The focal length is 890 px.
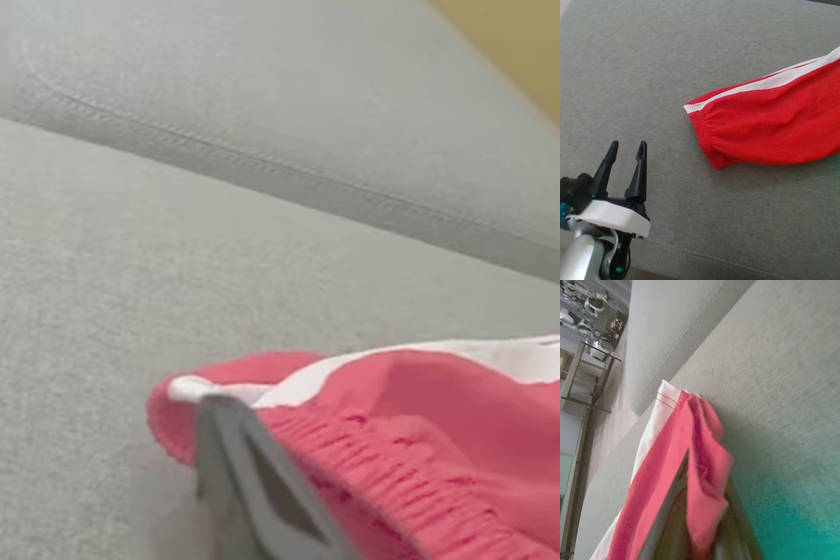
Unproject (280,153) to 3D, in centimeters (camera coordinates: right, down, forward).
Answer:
(-0.2, -8.6, 64.0)

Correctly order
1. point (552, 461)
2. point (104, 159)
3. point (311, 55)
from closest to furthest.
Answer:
point (552, 461) < point (104, 159) < point (311, 55)

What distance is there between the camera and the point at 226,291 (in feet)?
1.144

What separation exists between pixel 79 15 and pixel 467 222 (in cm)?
32.1

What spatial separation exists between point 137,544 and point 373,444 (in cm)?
6.7

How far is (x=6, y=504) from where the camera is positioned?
21.5 centimetres

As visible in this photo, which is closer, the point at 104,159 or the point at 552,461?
the point at 552,461

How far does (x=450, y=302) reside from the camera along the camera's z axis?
42.7 cm

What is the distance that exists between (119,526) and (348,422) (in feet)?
0.215

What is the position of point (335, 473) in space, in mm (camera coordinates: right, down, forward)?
(11, 40, 191)

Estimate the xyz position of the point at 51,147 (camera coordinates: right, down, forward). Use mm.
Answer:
(-106, -63, 416)

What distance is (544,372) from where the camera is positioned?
1.080ft

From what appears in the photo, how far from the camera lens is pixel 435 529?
17.9 cm

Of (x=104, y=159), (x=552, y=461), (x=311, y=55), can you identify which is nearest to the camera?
(x=552, y=461)

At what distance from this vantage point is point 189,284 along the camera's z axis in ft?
1.125

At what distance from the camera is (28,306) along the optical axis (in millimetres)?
287

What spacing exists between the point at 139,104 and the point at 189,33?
11.8cm

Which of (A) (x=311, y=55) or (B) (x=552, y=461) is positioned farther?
(A) (x=311, y=55)

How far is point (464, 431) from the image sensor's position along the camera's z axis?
263 mm

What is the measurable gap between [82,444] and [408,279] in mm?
225

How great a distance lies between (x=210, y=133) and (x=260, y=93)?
0.069m

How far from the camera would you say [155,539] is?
0.229 metres
